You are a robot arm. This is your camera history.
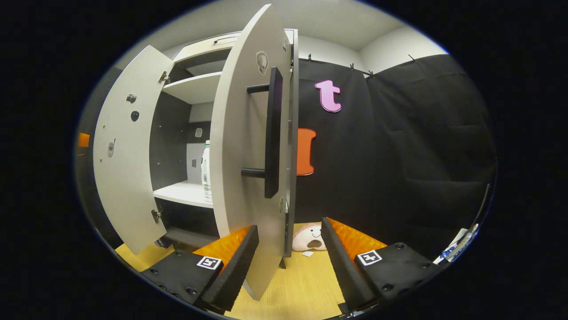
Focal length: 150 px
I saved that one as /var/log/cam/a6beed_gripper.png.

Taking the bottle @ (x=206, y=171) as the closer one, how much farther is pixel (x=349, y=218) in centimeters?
51.0 centimetres
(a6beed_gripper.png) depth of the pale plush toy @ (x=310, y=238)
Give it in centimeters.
54.1 centimetres
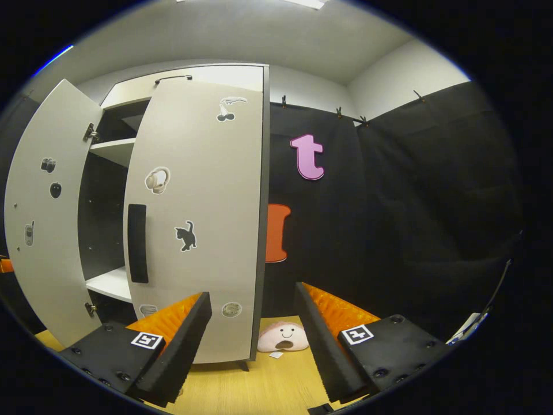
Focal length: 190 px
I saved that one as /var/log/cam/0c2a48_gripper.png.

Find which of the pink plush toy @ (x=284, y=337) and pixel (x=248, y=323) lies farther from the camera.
The pink plush toy @ (x=284, y=337)
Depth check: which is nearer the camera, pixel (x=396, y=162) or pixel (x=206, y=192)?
Pixel (x=206, y=192)
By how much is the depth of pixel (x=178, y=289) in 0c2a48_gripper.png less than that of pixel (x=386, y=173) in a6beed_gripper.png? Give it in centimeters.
49.0 centimetres
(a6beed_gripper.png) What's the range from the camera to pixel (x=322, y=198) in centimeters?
85.7 centimetres
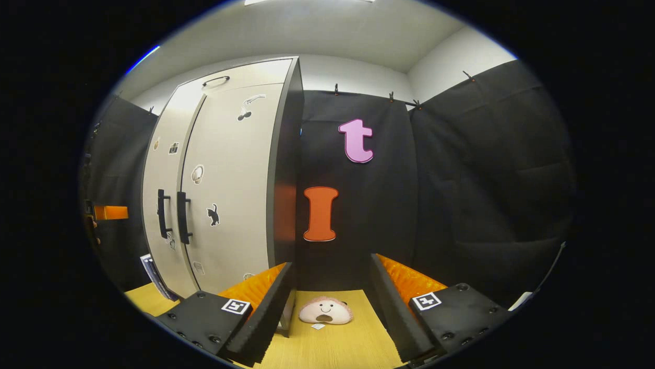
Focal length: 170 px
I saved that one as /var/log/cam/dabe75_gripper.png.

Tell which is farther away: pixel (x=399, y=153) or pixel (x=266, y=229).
Pixel (x=399, y=153)
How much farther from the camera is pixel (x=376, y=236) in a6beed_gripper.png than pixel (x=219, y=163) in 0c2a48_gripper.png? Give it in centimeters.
43.1 centimetres
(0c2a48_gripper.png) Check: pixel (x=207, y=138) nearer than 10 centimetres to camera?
No
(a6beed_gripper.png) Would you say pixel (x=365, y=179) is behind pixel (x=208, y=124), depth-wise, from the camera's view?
Yes
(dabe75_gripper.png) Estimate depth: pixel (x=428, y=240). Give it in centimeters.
75.4 centimetres
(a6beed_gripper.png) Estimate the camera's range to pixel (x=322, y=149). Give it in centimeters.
84.0 centimetres
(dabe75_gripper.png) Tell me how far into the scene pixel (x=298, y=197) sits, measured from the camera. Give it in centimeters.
81.5 centimetres
